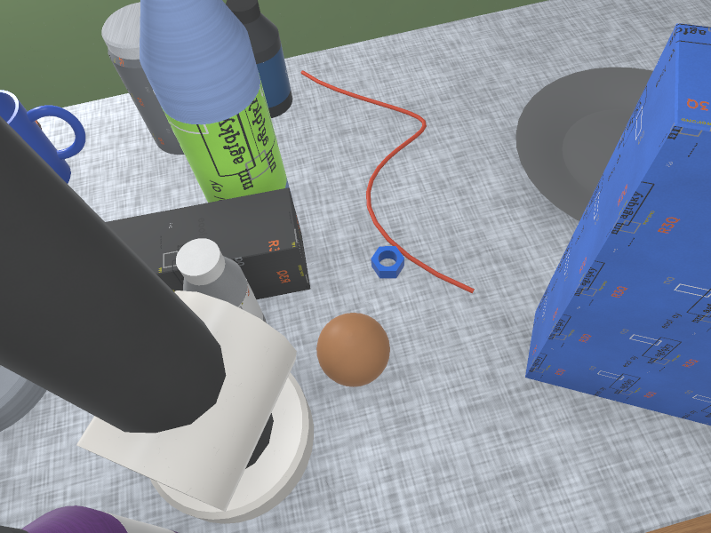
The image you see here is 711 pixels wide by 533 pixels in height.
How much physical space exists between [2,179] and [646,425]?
16.77 inches

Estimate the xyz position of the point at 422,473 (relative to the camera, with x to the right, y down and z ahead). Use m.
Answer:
(0.049, 0.151, 0.393)

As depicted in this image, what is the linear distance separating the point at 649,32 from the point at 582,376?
0.46 metres

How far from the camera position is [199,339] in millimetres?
278

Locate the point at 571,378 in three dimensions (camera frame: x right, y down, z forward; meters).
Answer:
(0.161, 0.083, 0.400)

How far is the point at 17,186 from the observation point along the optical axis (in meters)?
0.18

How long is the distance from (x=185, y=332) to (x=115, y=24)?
34.8cm

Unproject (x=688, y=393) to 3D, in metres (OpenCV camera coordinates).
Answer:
(0.225, 0.086, 0.365)

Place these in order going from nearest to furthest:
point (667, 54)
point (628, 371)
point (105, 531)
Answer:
point (667, 54) → point (105, 531) → point (628, 371)

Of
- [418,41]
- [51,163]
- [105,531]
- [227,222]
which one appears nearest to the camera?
[105,531]

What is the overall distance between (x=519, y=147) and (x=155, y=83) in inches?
13.24

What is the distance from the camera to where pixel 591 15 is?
0.65 metres

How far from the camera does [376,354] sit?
0.39 meters

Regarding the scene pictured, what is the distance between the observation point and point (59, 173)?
55.2cm

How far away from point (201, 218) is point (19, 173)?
263 mm

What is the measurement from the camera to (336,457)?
1.324 feet

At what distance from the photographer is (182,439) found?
0.28 metres

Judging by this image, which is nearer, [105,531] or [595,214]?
[105,531]

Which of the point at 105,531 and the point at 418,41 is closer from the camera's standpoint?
the point at 105,531

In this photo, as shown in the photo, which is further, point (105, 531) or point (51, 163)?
point (51, 163)

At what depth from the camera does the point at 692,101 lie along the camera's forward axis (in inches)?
7.85

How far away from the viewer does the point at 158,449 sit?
0.27m

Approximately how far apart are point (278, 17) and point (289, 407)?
2.386ft
